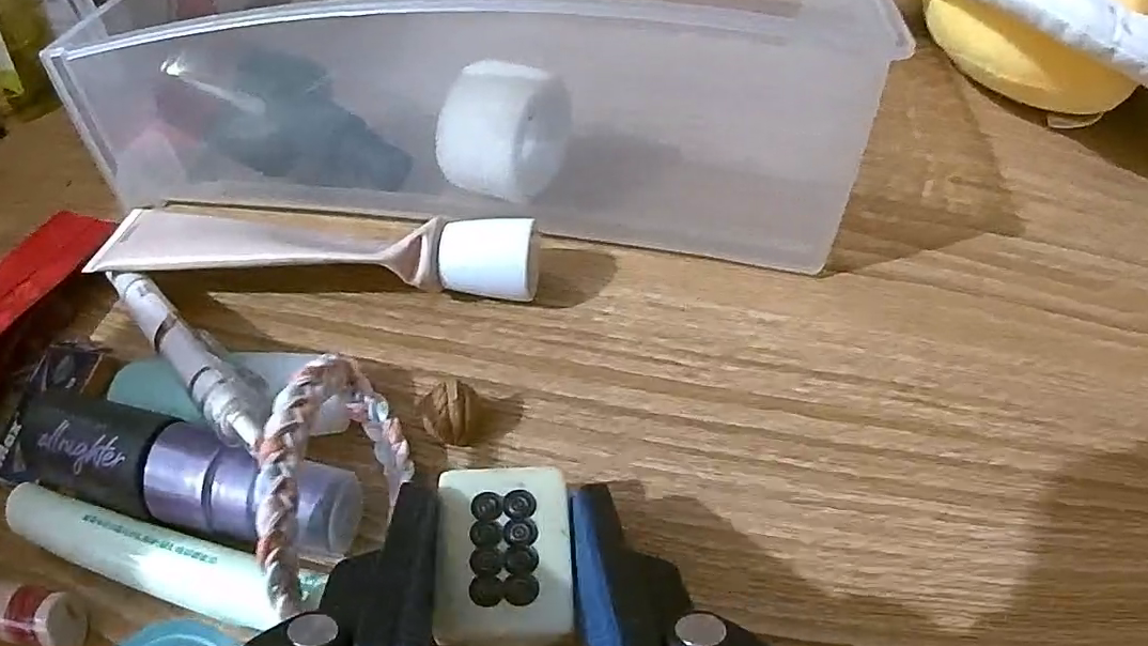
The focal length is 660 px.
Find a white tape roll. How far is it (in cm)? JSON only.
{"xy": [506, 118], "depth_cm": 16.2}
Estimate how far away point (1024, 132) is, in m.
0.205
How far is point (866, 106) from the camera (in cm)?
12.6
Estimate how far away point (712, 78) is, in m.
0.135
